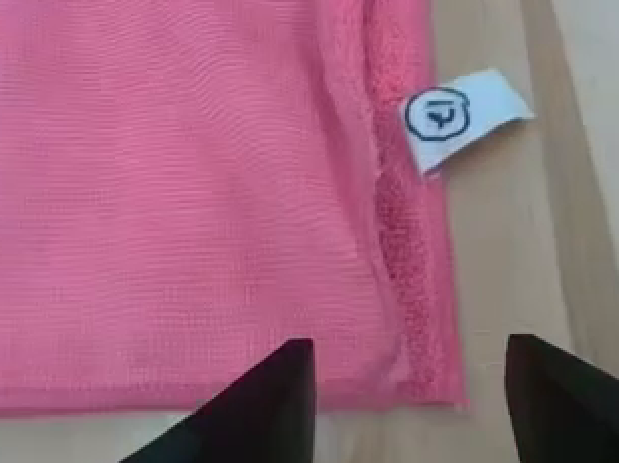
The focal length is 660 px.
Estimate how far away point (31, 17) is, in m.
0.216
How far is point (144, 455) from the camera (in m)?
0.066
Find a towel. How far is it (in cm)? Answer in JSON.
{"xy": [200, 214], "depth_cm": 18.7}
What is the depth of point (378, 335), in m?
0.166
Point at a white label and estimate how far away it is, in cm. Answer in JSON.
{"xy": [464, 107], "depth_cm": 17.5}
